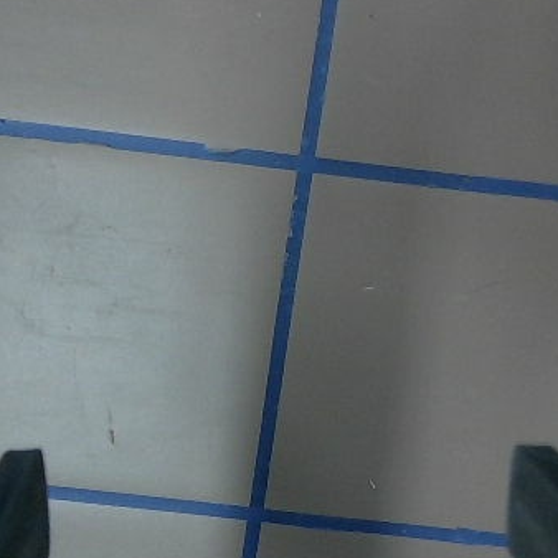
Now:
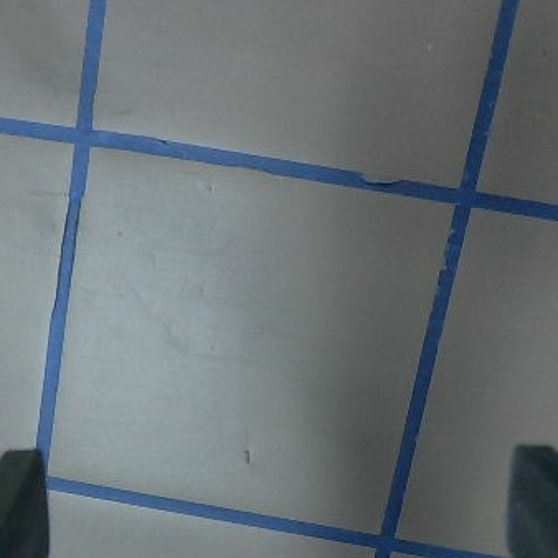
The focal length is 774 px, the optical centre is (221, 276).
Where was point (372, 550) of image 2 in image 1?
[242, 522]
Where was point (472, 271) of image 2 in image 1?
[320, 237]
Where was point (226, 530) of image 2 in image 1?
[97, 512]
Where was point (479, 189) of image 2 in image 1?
[319, 154]
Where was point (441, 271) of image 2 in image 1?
[289, 238]
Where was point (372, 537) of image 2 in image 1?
[241, 509]
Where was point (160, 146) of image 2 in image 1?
out of view
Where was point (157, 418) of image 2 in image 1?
[18, 403]
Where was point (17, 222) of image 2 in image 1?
out of view
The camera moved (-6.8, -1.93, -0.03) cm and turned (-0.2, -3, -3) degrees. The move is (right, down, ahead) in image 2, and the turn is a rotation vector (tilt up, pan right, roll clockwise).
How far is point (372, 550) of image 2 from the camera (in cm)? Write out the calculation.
Same point in image 1: (242, 522)
Lens distortion: small
Without the rotation = (242, 522) rotated by (0.2, 3, 3) degrees = (270, 521)
Parallax in x = 270 - 372 = -102 px
Pixels from centre = 270 - 221 = 49 px
Depth = (focal length × move right - pixels from centre × move ahead) / parallax = (774 × (-6.8) - 49 × (-0.03)) / (-102) = (-5263.2 - (-1.47)) / (-102) = -5261.73 / (-102) = 51.6 cm
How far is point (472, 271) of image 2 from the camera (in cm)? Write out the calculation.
Same point in image 1: (320, 237)
Lens distortion: small
Without the rotation = (320, 237) rotated by (0.2, 3, 3) degrees = (364, 240)
Parallax in x = 364 - 472 = -108 px
Pixels from centre = 364 - 221 = 143 px
Depth = (focal length × move right - pixels from centre × move ahead) / parallax = (774 × (-6.8) - 143 × (-0.03)) / (-108) = (-5263.2 - (-4.29)) / (-108) = -5258.91 / (-108) = 48.7 cm
